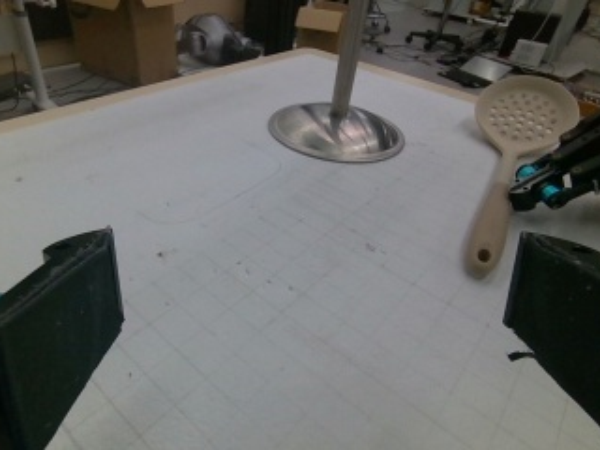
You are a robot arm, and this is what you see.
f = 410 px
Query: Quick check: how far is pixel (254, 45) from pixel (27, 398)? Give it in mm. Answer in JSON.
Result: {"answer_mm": 2619}
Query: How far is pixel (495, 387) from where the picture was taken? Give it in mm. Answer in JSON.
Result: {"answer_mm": 220}
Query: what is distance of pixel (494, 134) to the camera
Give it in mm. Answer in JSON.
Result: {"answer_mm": 471}
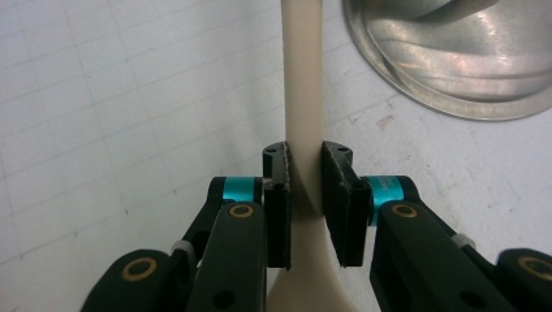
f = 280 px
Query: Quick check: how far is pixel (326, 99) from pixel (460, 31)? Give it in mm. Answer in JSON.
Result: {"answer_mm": 85}
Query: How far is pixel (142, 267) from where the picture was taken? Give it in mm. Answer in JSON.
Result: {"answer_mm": 54}
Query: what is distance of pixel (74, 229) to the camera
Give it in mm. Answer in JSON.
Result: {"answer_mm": 129}
